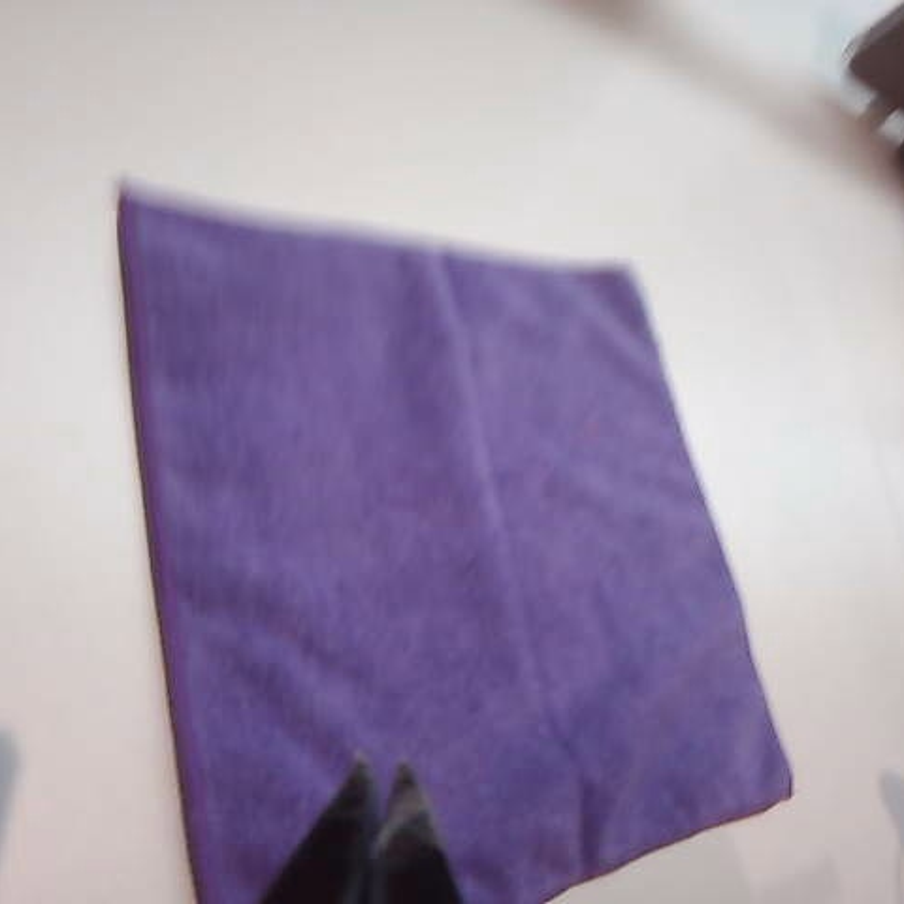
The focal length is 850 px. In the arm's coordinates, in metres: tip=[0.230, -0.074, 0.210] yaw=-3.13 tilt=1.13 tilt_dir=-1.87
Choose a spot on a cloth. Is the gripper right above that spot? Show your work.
Cloth: pixel (432, 547)
Spot straight below the gripper: (44, 885)
Error right in the image ≈ 0.113 m
Error up in the image ≈ 0.128 m
Image right, in the arm's axes = (cos(yaw), sin(yaw)) = (cos(-3.13), sin(-3.13)) = (-1.000, -0.012)
Image up, in the arm's axes = (-sin(yaw), cos(yaw)) = (0.012, -1.000)
Move = error right * image right + error up * image up = 0.113 * (-1.000, -0.012) + 0.128 * (0.012, -1.000) = (-0.111, -0.129) m
New position = tip + move = (0.230, -0.074) + (-0.111, -0.129) = (0.119, -0.203) m
Length of the move = sqrt((-0.111)^2 + (-0.129)^2) = 0.170 m
Lined up (within 0.02 m)? 0.170 >= 0.02, so no
